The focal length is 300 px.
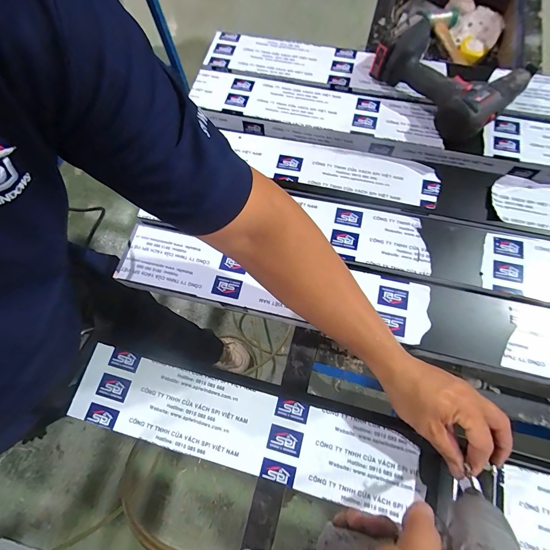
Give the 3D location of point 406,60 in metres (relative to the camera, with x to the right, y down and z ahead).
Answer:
(0.233, -0.380, 0.523)

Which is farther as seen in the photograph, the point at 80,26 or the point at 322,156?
the point at 322,156

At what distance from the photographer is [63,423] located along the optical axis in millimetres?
1269

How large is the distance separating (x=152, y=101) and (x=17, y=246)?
146mm

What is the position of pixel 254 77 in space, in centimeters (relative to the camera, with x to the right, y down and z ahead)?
(-4.2, -40.4, 60.5)

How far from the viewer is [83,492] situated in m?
1.181

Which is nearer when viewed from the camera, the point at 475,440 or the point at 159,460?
the point at 475,440

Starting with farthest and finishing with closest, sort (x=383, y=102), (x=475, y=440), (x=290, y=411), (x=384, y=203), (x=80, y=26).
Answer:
(x=383, y=102) > (x=384, y=203) > (x=290, y=411) > (x=475, y=440) > (x=80, y=26)

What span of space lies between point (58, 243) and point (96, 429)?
52.37 inches

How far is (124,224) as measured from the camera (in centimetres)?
157.3

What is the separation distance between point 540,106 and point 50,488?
1926 mm

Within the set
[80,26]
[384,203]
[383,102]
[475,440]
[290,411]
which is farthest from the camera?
[383,102]

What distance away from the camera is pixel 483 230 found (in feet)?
1.548

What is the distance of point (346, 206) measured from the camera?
0.498 meters

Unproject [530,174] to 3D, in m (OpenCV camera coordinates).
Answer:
(0.448, -0.176, 0.519)

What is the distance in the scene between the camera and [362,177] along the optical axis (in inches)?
20.23

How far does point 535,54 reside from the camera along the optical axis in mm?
665

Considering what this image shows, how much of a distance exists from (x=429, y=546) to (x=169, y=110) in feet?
1.176

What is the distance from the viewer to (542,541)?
13.68 inches

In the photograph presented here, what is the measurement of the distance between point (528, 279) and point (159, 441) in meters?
0.579

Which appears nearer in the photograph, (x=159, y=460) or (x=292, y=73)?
(x=292, y=73)

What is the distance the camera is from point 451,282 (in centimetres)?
44.8

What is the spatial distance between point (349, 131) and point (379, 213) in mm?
182
